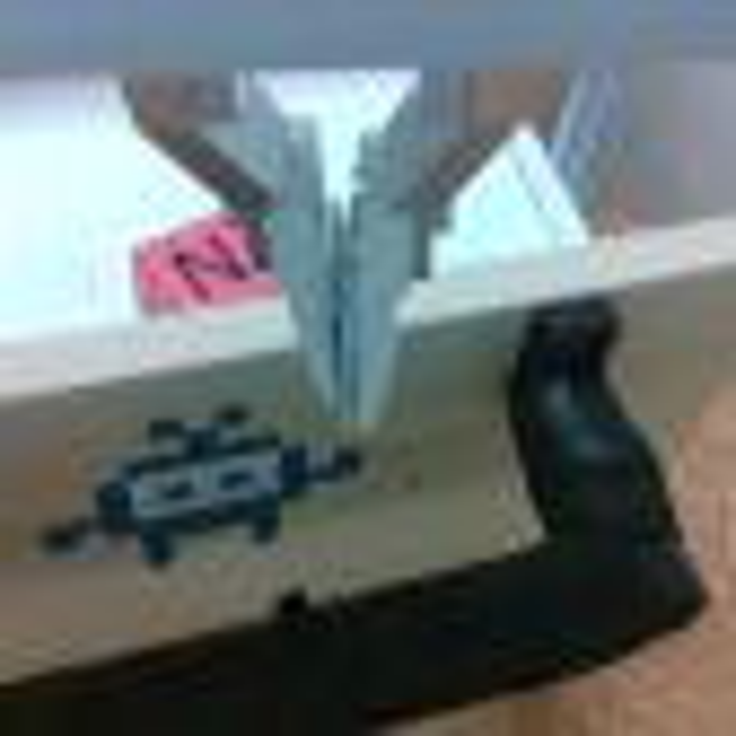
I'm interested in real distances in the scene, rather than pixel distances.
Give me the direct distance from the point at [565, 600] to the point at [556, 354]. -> 60 millimetres
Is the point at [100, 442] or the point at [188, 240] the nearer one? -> The point at [100, 442]
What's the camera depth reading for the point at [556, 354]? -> 228 millimetres
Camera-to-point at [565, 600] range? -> 204 millimetres
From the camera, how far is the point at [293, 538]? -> 295 millimetres
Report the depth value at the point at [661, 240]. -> 239 millimetres
